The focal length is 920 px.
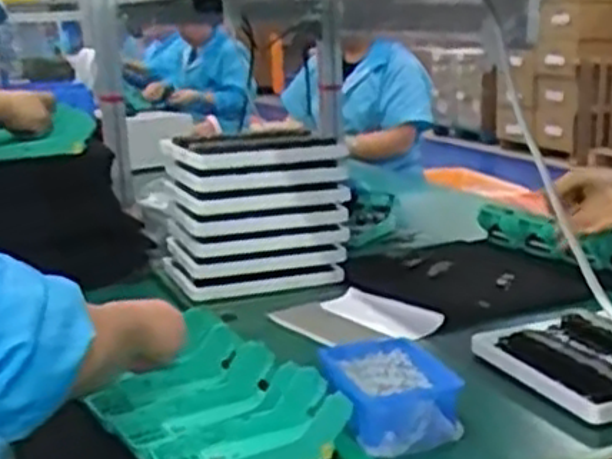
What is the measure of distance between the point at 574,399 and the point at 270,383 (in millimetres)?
292

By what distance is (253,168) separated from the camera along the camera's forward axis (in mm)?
1262

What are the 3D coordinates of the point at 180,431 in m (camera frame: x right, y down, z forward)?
(-0.118, 0.192, 0.884)

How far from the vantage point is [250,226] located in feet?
4.24

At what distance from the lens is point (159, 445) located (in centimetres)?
84.9

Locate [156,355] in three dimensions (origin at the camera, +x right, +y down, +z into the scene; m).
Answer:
(-0.157, 0.133, 0.987)

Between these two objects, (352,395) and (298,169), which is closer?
(352,395)

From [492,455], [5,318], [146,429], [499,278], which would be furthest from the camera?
[499,278]

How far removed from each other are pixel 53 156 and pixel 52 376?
31.27 inches

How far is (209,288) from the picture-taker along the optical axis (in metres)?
1.30

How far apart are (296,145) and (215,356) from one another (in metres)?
0.38

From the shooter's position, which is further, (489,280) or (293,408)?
(489,280)

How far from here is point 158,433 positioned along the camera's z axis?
884mm

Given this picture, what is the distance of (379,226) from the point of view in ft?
5.20

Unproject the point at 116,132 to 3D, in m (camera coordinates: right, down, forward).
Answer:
(-0.387, -0.199, 1.929)

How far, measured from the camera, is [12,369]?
2.226ft

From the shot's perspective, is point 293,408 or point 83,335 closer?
point 83,335

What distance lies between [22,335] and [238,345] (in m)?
0.34

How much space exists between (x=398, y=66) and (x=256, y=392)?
6.634ft

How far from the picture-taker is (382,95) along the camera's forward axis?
276.3 cm

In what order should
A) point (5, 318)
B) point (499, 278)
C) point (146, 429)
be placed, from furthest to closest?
point (499, 278), point (146, 429), point (5, 318)

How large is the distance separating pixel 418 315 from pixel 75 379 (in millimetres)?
484

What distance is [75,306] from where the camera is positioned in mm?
757
